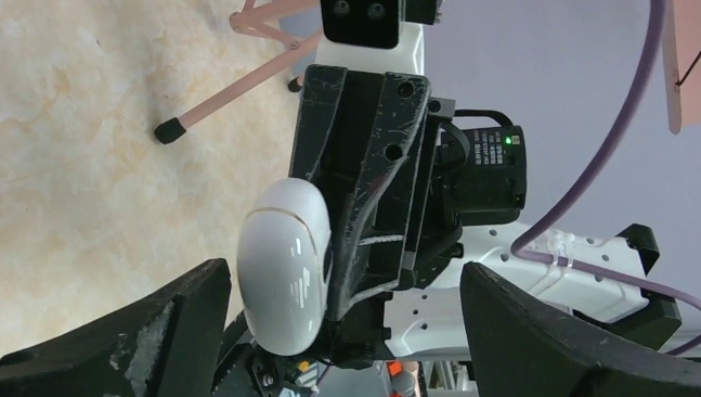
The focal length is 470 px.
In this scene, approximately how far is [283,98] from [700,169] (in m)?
0.63

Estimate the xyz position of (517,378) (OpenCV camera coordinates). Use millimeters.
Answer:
(35, 38, 98)

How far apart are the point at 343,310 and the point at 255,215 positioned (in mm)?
62

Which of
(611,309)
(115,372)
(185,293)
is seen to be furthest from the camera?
(611,309)

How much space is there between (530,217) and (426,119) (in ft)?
2.05

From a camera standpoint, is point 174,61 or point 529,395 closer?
point 529,395

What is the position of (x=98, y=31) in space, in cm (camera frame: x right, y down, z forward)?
(-21.8, -14.3, 40.0)

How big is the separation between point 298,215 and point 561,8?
67.5 cm

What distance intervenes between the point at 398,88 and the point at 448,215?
128 mm

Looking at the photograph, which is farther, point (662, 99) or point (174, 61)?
point (662, 99)

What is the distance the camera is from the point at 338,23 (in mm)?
243

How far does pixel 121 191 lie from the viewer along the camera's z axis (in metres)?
0.40

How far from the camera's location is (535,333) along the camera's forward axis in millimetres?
90

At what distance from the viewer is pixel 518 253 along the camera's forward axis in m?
0.38

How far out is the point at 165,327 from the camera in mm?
97

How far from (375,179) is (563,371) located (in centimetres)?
12.9

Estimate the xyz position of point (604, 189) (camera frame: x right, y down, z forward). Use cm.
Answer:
(40.1, -1.4, 74.5)

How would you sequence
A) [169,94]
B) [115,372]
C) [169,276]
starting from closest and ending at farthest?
[115,372] → [169,276] → [169,94]

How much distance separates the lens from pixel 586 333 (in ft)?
0.29

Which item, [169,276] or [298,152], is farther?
[169,276]

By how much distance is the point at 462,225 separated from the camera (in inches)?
13.52

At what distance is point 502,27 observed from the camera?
0.70 meters

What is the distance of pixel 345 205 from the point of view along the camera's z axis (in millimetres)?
190
